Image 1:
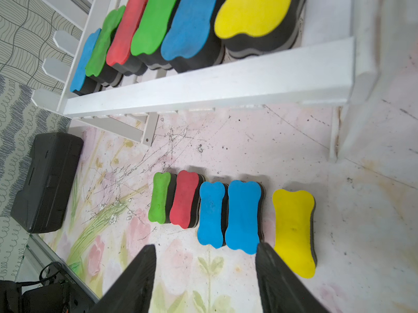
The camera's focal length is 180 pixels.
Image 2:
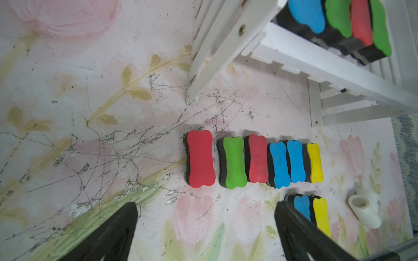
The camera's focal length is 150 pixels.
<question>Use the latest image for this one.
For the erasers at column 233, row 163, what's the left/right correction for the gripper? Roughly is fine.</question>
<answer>Right 0.04 m.</answer>
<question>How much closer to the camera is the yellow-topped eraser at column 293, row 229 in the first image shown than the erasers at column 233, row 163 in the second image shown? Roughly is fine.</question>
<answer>0.05 m.</answer>
